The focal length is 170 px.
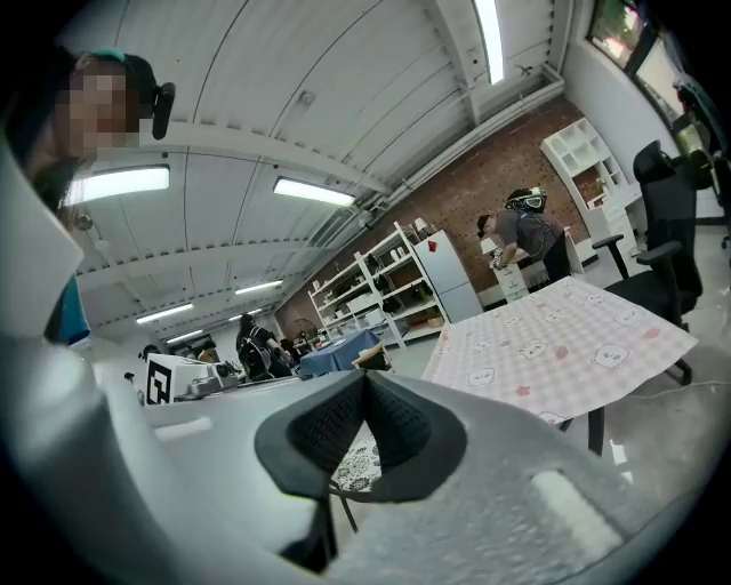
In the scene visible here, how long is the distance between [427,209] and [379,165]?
113.9 cm

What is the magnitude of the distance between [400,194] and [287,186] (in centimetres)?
195.3

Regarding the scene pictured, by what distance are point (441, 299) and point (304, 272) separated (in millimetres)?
4069

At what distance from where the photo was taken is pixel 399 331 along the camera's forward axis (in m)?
3.080

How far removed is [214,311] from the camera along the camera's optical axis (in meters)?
4.173

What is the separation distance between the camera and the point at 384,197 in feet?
9.276

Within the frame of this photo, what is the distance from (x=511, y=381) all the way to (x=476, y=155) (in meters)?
3.298

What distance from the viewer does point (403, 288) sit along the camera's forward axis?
9.208ft

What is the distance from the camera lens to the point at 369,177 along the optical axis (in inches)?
98.17

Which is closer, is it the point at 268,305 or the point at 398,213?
the point at 398,213

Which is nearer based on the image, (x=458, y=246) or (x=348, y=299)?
(x=458, y=246)

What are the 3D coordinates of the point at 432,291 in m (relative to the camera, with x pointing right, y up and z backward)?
(1.000, -0.077, -2.486)

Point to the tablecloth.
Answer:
(571, 337)

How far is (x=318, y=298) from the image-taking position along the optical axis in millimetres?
4714

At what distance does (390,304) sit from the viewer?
2986 mm

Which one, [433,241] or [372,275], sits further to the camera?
[372,275]

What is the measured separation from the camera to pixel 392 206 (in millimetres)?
3060

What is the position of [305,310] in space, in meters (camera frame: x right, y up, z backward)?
(-1.962, -0.763, -5.403)
